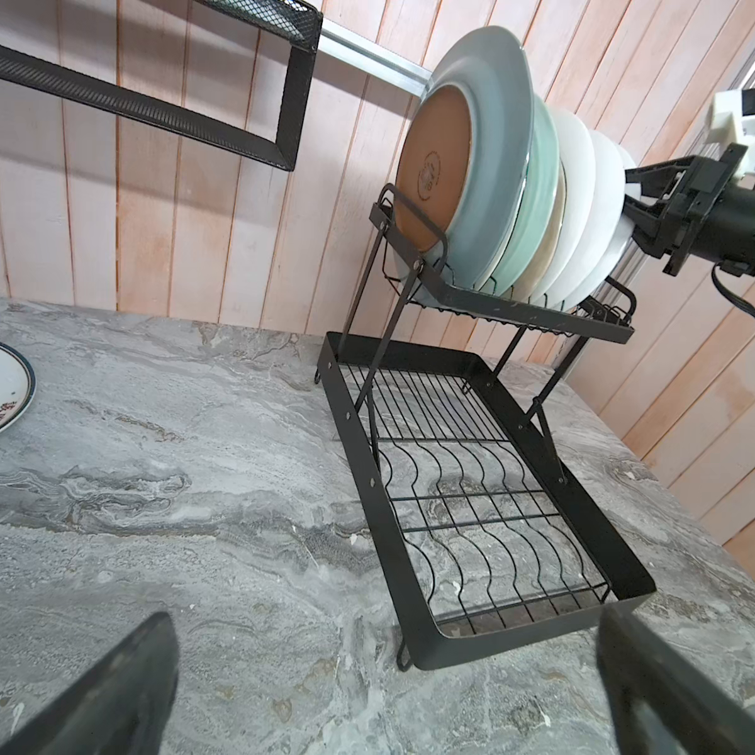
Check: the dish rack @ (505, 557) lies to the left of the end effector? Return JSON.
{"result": false}

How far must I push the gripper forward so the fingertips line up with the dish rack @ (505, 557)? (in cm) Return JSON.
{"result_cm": 29.5}

